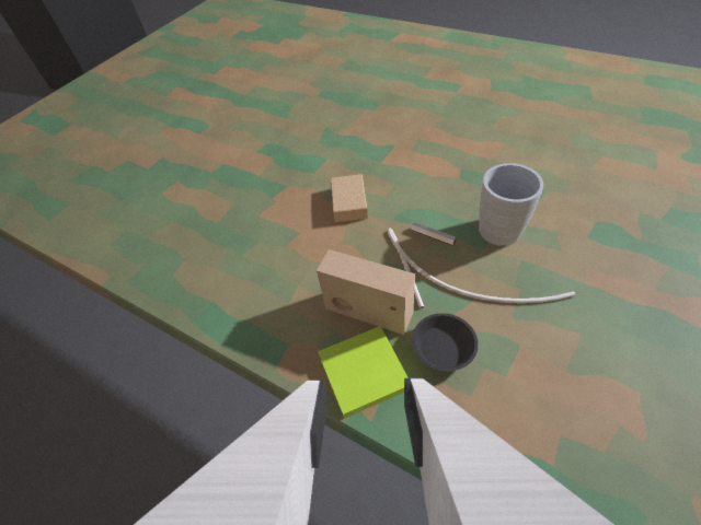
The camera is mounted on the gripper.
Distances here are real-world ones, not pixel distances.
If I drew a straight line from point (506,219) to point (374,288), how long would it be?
About 143 millimeters

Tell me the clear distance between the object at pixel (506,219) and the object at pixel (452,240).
About 25 millimeters

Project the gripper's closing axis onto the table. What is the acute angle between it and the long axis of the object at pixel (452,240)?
About 32 degrees

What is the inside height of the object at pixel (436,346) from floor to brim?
About 9 millimeters

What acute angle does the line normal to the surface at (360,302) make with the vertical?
About 90 degrees

